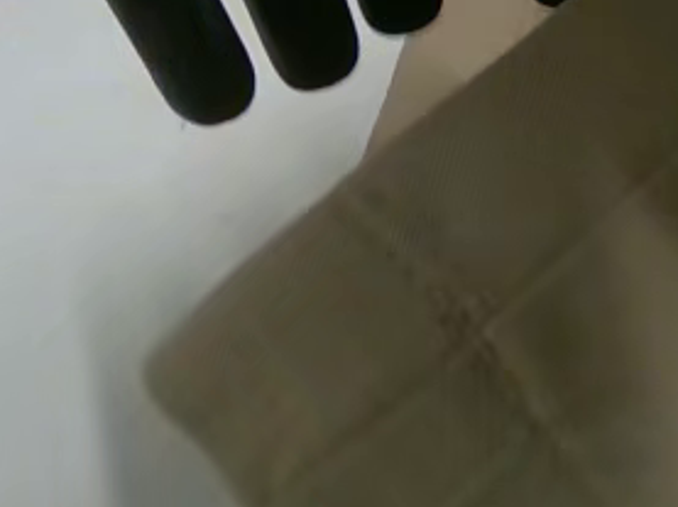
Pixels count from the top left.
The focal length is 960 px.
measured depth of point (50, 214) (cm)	33
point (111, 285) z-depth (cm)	31
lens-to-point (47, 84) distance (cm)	37
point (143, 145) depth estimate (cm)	35
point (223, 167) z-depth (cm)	34
